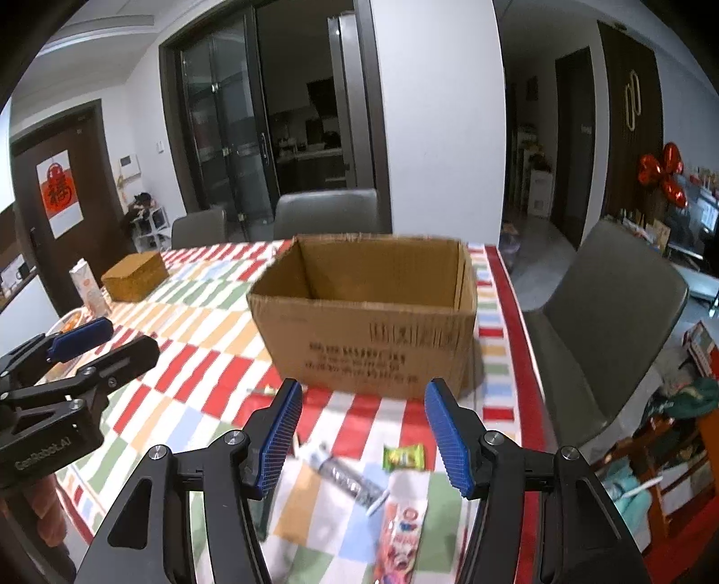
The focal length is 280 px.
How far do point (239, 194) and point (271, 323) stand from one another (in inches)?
70.68

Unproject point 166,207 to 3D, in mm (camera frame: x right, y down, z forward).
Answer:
(-1607, -830, 1729)

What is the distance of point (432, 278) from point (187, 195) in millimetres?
2102

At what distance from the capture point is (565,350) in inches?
24.84

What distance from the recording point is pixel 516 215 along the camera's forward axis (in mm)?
2867

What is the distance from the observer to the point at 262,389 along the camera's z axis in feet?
1.161

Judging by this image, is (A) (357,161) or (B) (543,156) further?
(B) (543,156)

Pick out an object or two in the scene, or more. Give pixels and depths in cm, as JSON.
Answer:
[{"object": "silver packet", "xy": [348, 481], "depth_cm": 23.7}, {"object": "yellow-green candy", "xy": [403, 456], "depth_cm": 25.3}, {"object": "pink-white packet", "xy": [402, 526], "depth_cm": 19.6}]

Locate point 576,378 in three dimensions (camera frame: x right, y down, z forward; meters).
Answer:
(0.558, 0.181, 0.554)

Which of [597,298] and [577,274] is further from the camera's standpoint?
[577,274]

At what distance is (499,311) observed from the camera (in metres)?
0.435

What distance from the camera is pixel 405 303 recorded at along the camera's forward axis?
0.401m

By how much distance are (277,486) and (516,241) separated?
2.022m

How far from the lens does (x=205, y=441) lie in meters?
0.287

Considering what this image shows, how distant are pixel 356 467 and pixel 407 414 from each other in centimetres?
8.7

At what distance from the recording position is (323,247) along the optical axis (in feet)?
1.228

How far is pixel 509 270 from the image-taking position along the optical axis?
1826mm
